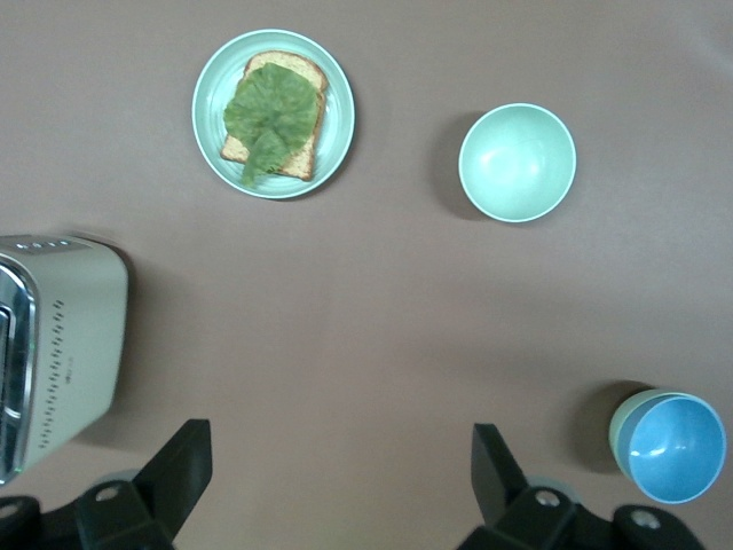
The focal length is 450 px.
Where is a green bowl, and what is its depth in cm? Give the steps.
Pixel: (518, 151)
Edge pixels: (517, 103), (517, 221)
Size in pixels = 221 - 103 = 118 px
Real size ≈ 13.6 cm
Depth = focal length * real size / size in pixels = 450 * 13.6 / 118 = 51.9 cm
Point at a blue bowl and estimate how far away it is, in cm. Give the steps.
Pixel: (668, 435)
Edge pixels: (628, 401), (711, 484)
Size in pixels = sqrt((711 - 628)^2 + (484 - 401)^2) = 117 px
Real size ≈ 13.8 cm
Depth = focal length * real size / size in pixels = 450 * 13.8 / 117 = 53.1 cm
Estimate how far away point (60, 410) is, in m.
0.490
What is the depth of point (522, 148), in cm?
54.7
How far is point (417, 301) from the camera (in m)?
0.593
